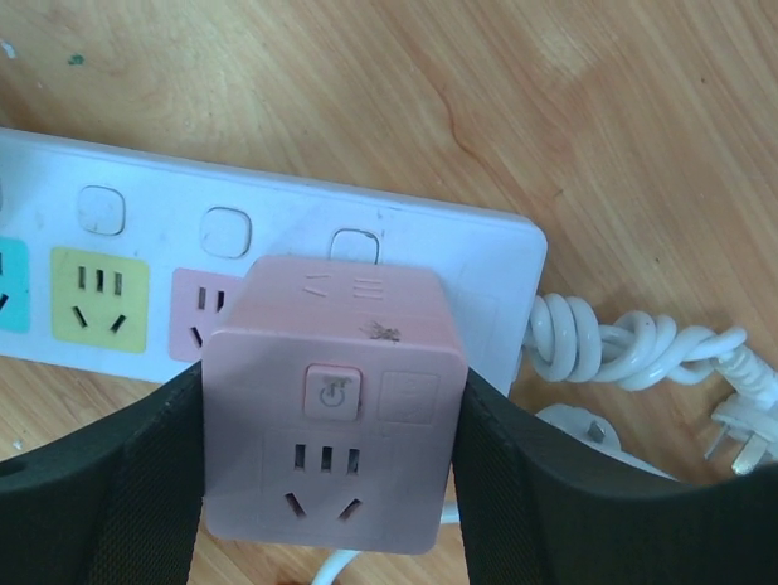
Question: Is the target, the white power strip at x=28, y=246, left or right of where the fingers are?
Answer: left

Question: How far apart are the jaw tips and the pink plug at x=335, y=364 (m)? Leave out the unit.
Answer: 0.028

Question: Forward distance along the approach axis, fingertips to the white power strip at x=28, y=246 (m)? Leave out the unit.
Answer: 0.047

